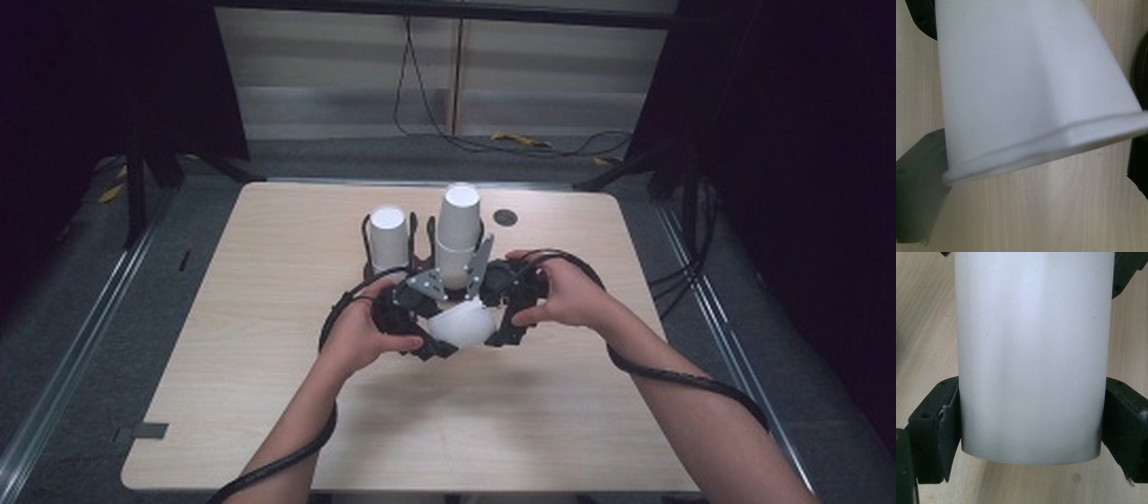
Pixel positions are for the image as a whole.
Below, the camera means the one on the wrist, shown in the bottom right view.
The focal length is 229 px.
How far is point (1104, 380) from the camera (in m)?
0.078
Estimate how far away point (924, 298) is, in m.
0.204
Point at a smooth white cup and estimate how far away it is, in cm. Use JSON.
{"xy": [1032, 352], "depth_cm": 6.6}
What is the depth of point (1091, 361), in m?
0.071
